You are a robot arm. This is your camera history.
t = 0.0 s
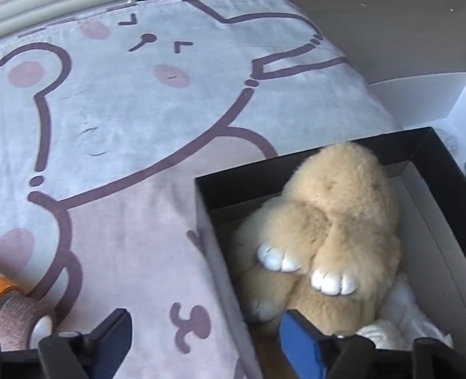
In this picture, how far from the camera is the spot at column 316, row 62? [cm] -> Looks like 41.6 centimetres.
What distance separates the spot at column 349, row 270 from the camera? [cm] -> Its depth is about 20.9 centimetres.
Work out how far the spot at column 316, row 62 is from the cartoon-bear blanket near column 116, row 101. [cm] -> 22.6 centimetres or so.
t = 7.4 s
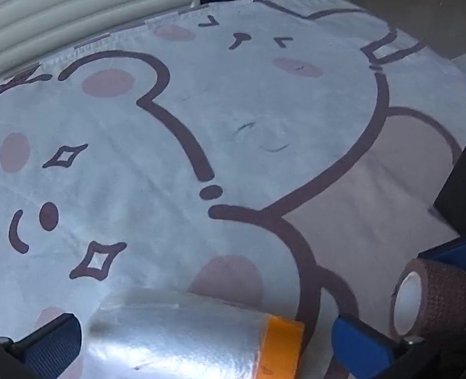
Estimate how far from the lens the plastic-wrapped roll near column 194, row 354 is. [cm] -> About 14.1 centimetres from the camera.
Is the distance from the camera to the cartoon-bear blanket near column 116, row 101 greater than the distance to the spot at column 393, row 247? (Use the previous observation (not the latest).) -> yes
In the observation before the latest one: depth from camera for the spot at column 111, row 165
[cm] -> The camera is 32.1 centimetres from the spot at column 111, row 165.
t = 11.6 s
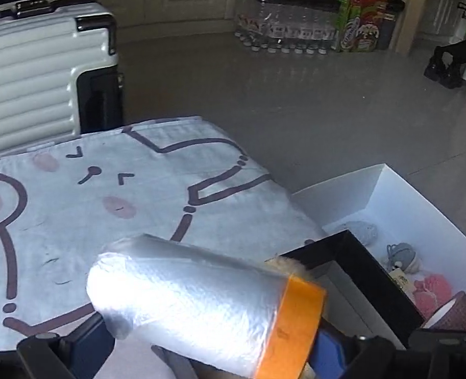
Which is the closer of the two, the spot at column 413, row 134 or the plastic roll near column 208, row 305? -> the plastic roll near column 208, row 305
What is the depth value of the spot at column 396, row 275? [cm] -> The camera is 60.7 centimetres from the spot at column 396, row 275.
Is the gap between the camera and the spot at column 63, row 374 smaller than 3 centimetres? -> no
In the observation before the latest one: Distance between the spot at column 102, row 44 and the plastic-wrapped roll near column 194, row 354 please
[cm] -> The distance is about 33.8 centimetres.
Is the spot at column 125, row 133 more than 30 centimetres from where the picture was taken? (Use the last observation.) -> yes
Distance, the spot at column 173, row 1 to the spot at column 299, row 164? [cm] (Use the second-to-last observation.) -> 28.2 centimetres
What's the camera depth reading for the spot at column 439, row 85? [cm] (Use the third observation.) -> Looks like 156.2 centimetres.
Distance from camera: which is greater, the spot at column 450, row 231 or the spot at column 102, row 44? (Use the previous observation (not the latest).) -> The more distant is the spot at column 102, row 44.
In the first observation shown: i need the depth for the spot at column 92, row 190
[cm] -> 30.7 centimetres or so.
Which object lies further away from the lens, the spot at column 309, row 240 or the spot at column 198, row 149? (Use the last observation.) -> Probably the spot at column 198, row 149.
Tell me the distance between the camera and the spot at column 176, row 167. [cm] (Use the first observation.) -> Somewhere near 32.3 centimetres.
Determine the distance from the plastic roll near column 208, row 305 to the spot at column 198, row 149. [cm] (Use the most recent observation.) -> My estimate is 43.6 centimetres.
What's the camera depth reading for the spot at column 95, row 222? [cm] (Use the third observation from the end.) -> I'd say 29.1 centimetres.
